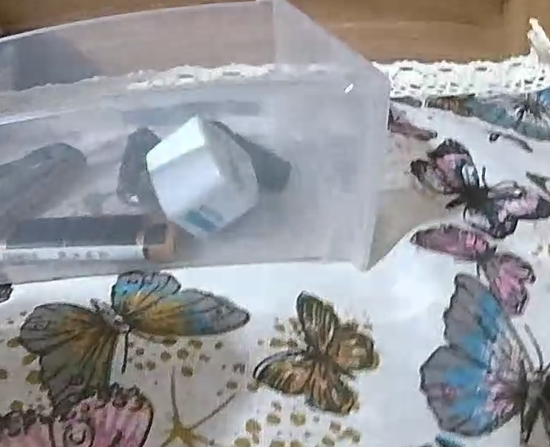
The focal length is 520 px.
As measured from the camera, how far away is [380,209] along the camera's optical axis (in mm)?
235

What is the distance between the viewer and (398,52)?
1.437 feet

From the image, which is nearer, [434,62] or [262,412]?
[262,412]

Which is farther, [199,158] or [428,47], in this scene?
[428,47]

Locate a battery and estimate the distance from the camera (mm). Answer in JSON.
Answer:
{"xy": [87, 242], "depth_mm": 187}

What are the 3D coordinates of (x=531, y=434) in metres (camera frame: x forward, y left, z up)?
(0.141, -0.085, -0.058)

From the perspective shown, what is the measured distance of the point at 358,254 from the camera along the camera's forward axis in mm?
205

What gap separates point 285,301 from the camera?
0.184 m

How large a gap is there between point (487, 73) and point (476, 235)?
20.9cm

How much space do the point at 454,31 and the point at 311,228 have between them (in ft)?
1.095

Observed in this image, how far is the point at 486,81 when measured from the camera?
0.369 m

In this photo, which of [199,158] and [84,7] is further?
[84,7]

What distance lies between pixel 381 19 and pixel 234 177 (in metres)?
0.312

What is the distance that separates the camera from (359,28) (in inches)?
16.70

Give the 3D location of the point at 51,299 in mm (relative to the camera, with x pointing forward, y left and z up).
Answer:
(182, 84, -28)

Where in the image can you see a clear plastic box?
(94, 176)

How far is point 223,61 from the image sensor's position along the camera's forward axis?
33.3 centimetres

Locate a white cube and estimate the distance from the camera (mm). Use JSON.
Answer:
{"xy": [199, 176], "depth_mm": 178}

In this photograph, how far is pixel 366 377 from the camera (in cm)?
15.9

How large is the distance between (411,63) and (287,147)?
0.804 feet
